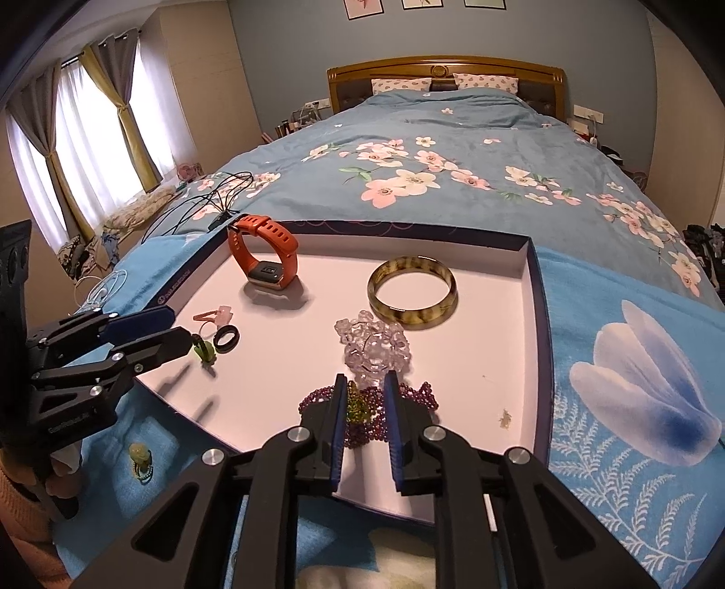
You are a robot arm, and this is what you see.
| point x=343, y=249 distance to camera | 236 mm |
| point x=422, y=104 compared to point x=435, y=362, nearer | point x=435, y=362 |
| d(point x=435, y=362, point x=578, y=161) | 976 mm |
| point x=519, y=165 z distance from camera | 612 mm |
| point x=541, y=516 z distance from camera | 42 mm |
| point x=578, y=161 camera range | 613 mm |
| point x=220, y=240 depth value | 268 mm |
